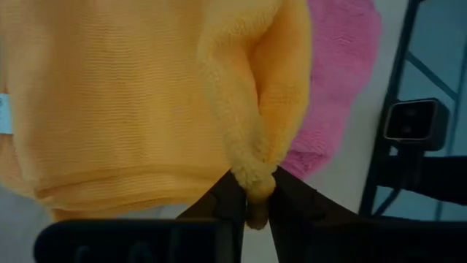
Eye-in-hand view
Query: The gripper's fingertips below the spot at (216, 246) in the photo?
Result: no
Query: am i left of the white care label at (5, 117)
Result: no
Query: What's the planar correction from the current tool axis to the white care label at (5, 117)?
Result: left 5.3 inches / up 0.8 inches
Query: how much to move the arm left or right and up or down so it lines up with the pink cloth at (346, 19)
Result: right 3.1 inches / up 3.0 inches
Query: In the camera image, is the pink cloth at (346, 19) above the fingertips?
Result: yes
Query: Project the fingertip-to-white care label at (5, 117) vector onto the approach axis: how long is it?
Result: approx. 1.0 inches
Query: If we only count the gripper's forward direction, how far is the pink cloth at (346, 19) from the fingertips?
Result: approx. 4.4 inches
